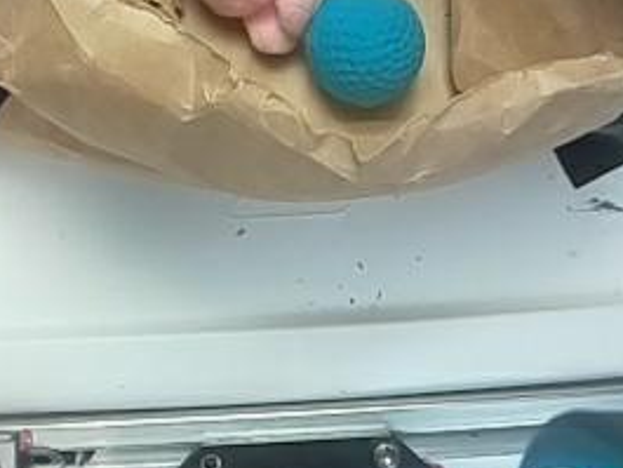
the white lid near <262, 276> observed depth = 29 centimeters
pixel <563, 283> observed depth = 30 centimeters
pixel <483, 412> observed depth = 30 centimeters
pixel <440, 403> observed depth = 29 centimeters
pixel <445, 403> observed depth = 29 centimeters
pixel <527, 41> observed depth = 29 centimeters
